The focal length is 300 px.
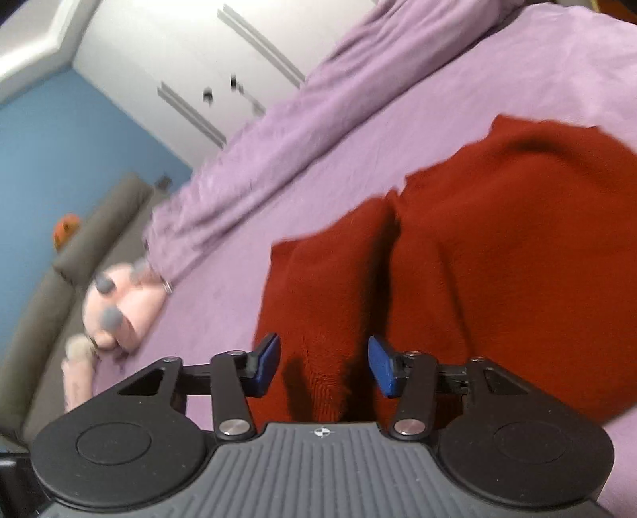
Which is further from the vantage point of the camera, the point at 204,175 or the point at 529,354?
the point at 204,175

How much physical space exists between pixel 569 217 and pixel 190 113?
241.4 cm

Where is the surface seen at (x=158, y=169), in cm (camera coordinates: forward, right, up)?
(201.4, -132.0, 81.0)

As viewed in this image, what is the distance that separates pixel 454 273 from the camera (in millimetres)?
160

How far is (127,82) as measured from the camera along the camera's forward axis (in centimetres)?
163.3

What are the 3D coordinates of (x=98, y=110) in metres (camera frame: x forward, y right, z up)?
(1.634, -1.843, 1.317)

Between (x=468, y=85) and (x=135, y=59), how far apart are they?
7.990 ft

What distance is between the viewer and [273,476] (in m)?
0.04

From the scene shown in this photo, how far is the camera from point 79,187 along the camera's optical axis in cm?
145.2

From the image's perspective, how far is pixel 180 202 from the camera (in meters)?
0.96

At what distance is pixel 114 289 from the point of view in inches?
34.62

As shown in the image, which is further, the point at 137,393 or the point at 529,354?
the point at 529,354

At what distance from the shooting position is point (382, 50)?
0.49 m

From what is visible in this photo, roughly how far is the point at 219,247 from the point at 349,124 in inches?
17.55

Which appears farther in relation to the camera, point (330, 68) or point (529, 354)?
point (330, 68)

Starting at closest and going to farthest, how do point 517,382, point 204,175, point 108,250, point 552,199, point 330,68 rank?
point 517,382 < point 552,199 < point 330,68 < point 204,175 < point 108,250

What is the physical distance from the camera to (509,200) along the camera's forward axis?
15.8 cm

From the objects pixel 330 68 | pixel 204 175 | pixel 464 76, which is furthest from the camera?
pixel 204 175

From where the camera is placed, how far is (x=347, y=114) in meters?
0.51

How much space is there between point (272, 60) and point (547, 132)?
1977 mm

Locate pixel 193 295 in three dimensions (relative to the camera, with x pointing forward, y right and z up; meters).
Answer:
(0.657, -0.310, -0.059)

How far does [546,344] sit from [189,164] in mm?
2651

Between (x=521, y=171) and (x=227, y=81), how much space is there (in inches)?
84.13
